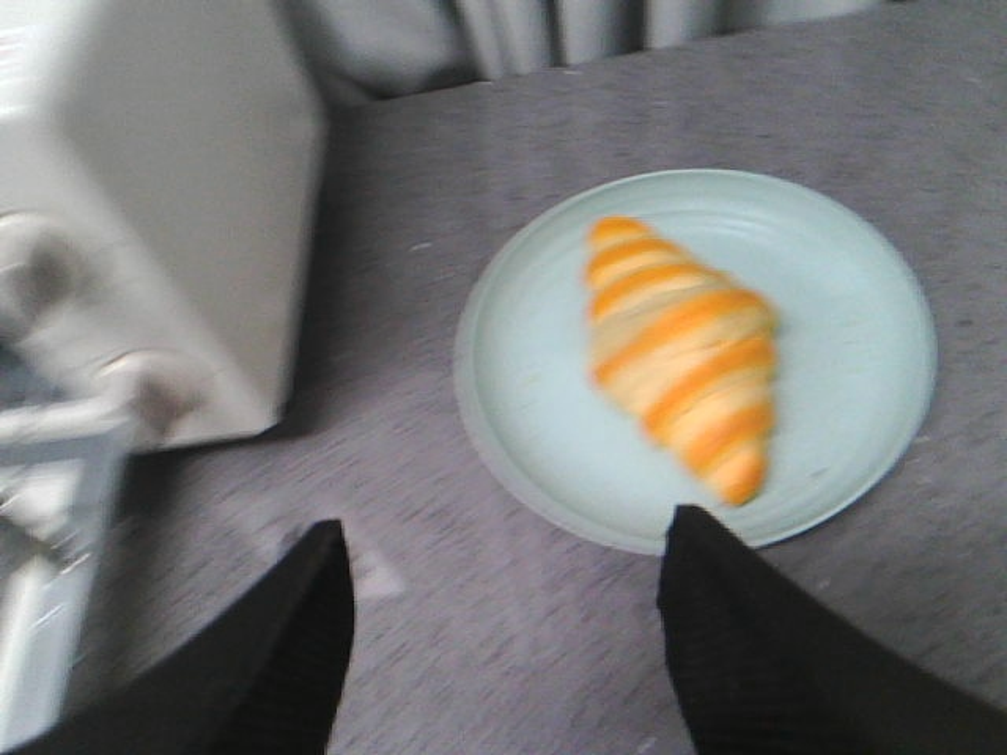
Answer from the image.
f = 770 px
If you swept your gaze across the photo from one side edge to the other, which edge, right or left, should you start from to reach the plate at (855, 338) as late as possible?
left
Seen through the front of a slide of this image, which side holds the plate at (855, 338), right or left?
right
